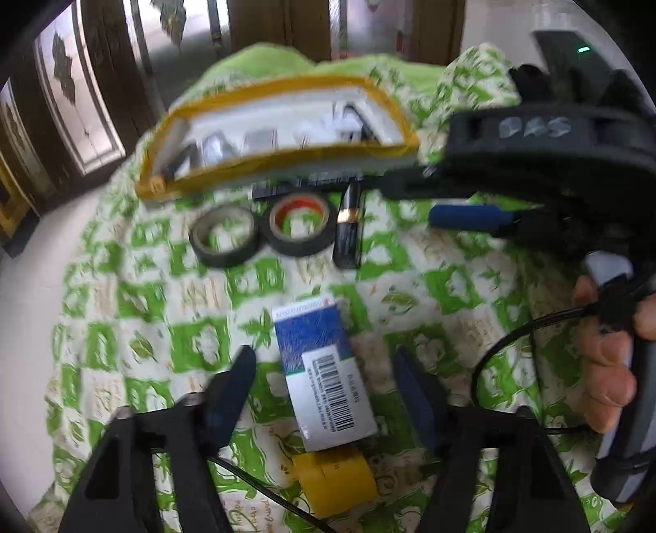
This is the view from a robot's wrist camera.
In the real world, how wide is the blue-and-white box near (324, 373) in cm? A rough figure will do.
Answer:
3
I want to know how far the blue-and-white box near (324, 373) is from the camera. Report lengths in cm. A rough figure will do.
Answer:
11
